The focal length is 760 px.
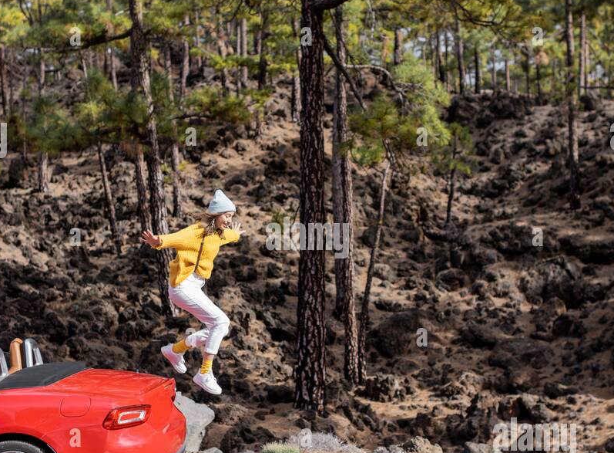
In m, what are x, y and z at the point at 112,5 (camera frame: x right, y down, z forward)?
(-6.33, -7.13, 25.27)

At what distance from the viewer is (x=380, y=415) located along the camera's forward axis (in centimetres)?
1654

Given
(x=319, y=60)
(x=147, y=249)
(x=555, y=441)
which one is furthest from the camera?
(x=147, y=249)

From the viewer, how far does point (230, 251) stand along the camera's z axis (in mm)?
26092

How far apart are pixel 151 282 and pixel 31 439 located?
1739 centimetres

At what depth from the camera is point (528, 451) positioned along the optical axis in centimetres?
1372

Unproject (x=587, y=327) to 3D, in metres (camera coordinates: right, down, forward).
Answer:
(7.65, 2.76, 20.68)

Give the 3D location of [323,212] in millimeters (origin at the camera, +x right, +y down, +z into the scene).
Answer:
(267, -213, 12052)

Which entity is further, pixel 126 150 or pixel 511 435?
pixel 126 150

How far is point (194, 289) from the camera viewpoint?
7.03 meters

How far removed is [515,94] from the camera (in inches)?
1697

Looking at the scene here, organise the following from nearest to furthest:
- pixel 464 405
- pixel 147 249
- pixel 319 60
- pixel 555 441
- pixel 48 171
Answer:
pixel 319 60 < pixel 555 441 < pixel 464 405 < pixel 147 249 < pixel 48 171

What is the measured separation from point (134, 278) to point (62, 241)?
4939 mm

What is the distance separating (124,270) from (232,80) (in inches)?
747

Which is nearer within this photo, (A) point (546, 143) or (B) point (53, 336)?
(B) point (53, 336)

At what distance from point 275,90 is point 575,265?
20866 mm

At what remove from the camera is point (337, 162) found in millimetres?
21038

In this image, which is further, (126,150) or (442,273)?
(442,273)

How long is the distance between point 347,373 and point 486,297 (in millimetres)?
7435

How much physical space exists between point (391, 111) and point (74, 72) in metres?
47.9

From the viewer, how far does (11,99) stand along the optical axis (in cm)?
3898

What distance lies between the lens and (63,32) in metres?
20.5

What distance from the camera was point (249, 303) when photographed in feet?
71.4
